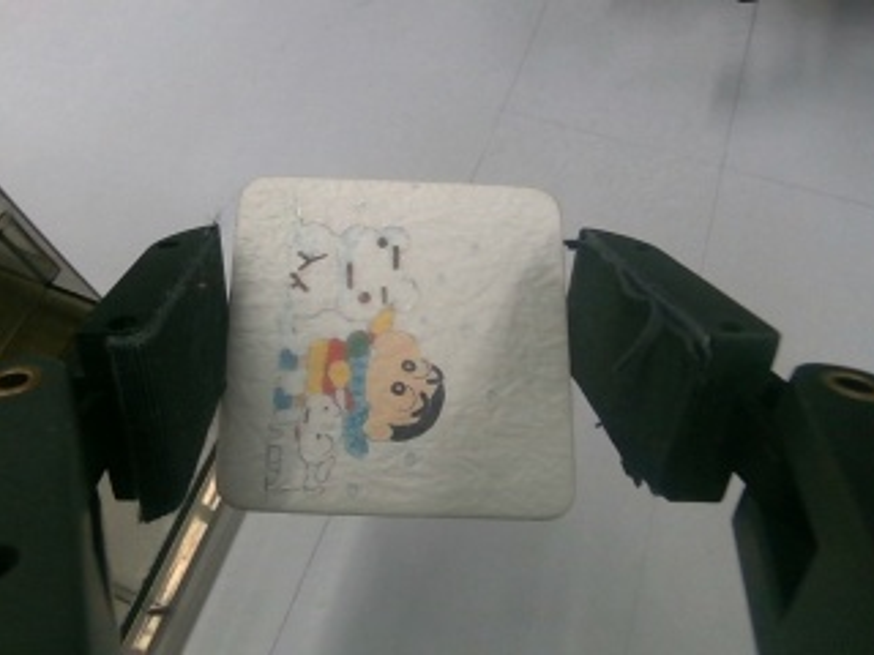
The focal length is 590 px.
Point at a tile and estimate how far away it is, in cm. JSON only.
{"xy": [632, 64], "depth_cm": 26.6}
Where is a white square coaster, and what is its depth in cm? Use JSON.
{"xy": [394, 408], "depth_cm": 9.2}
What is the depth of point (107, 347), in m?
0.07
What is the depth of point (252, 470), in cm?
9.0
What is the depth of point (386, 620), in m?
0.17
